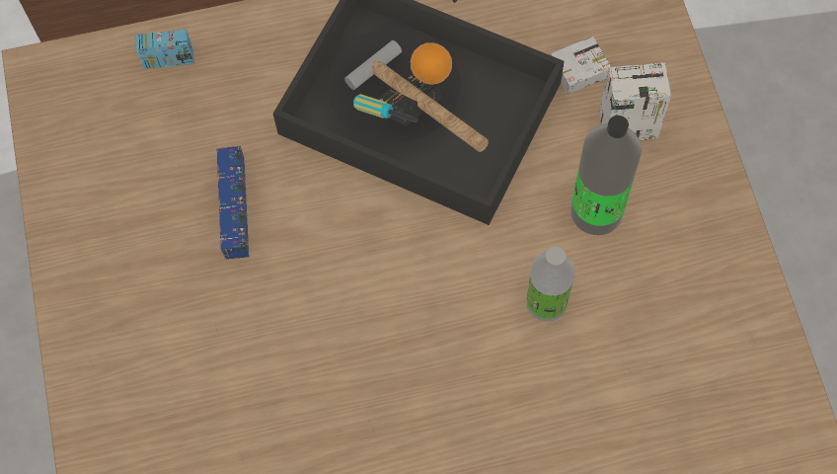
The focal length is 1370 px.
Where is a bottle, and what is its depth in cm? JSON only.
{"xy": [550, 284], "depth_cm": 207.6}
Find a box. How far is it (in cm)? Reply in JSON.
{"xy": [164, 48], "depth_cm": 235.5}
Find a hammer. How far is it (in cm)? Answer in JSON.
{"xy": [413, 93], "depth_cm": 230.4}
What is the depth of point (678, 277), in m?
2.24
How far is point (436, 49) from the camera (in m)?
2.28
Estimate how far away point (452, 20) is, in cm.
234.9
